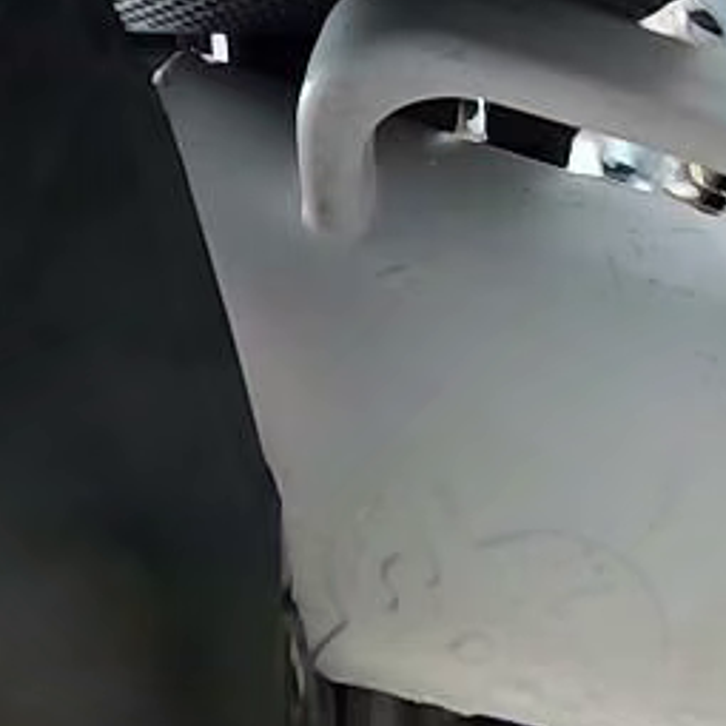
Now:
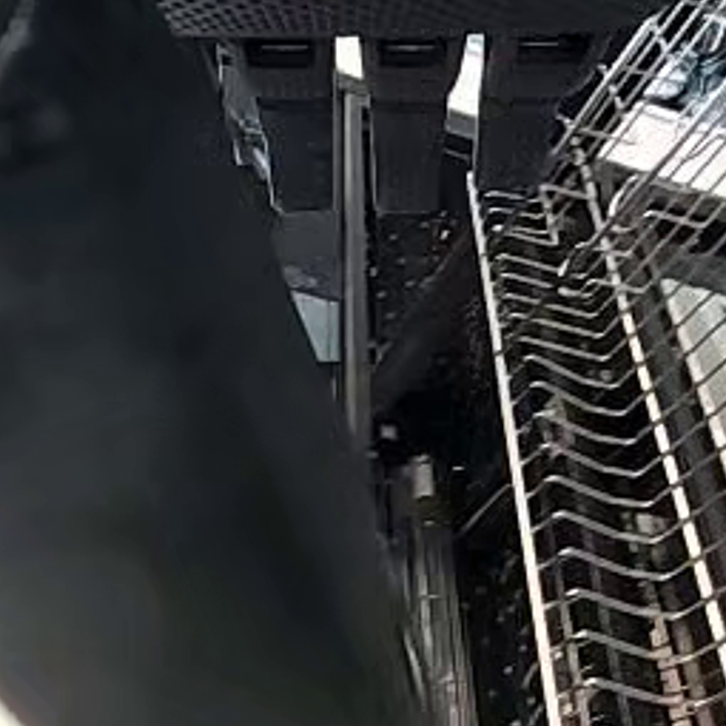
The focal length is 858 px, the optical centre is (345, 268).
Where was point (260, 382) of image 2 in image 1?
on the gripper
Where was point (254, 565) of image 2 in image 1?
on the gripper
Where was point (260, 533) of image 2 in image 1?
on the gripper
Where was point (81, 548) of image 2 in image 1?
on the gripper
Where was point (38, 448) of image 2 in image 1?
on the gripper
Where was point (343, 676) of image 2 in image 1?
on the gripper
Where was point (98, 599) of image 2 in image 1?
on the gripper
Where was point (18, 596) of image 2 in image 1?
on the gripper
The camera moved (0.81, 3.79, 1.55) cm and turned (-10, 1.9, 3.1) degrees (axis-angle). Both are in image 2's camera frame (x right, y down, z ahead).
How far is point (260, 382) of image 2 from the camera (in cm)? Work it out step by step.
Same point in image 1: it moves with the camera, so can't triangulate
Depth ≈ 6.9 cm
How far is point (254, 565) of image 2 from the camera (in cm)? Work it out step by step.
Same point in image 1: it moves with the camera, so can't triangulate
Depth ≈ 7.0 cm
